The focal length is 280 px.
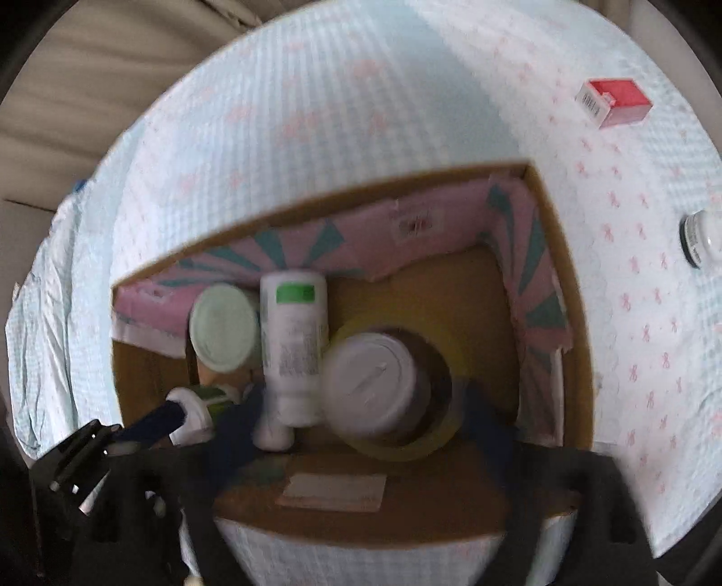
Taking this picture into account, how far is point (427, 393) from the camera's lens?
165 millimetres

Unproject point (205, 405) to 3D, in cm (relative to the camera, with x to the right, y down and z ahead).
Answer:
(-11.8, 7.5, 17.6)

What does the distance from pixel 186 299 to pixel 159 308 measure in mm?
34

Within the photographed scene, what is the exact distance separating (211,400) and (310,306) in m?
0.113

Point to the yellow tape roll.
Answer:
[406,443]

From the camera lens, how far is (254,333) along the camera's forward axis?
182 mm

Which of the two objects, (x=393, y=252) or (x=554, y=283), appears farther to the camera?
(x=393, y=252)

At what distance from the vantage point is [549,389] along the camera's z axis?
0.347 feet

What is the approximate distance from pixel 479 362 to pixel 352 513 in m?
0.125

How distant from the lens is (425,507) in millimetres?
111

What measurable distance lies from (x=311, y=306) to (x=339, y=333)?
0.085ft

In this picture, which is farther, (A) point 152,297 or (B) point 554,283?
(A) point 152,297

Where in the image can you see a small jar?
(699, 237)

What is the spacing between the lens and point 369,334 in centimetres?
16.8

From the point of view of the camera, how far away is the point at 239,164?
0.241 m

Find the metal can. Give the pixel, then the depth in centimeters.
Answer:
(372,383), 16.1 centimeters

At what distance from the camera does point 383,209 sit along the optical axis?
0.393ft

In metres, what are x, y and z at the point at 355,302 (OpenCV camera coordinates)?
(-0.004, -0.004, 0.197)

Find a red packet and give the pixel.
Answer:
[616,102]

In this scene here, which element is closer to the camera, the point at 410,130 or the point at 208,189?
the point at 410,130

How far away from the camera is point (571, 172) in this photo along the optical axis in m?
0.155
